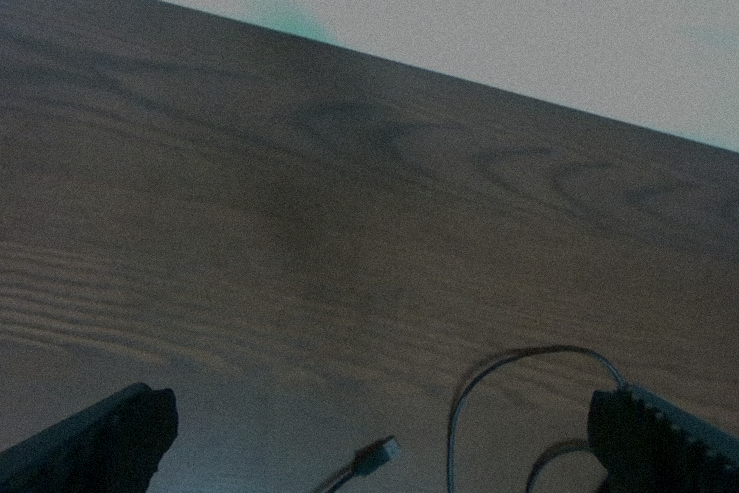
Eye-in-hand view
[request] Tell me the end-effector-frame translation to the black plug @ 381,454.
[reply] 0.004 m left, 0.256 m down and 0.202 m forward in the hand's frame.
